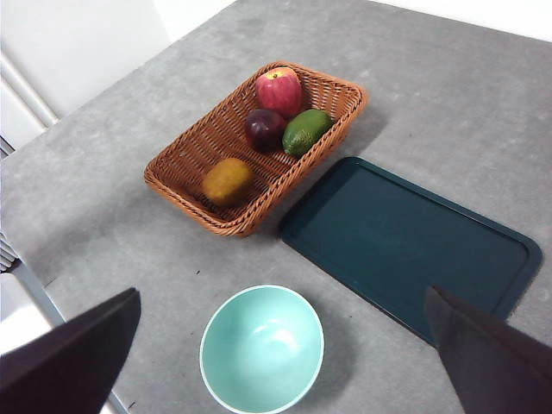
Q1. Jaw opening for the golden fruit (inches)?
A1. approximately 2.4 inches

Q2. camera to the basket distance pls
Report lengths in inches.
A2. approximately 22.6 inches

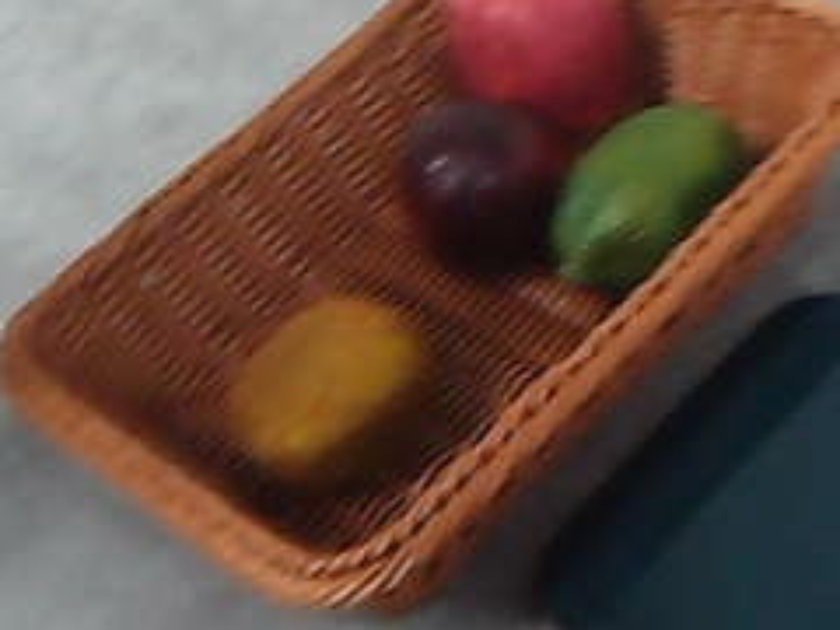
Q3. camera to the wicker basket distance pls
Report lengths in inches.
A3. approximately 22.6 inches

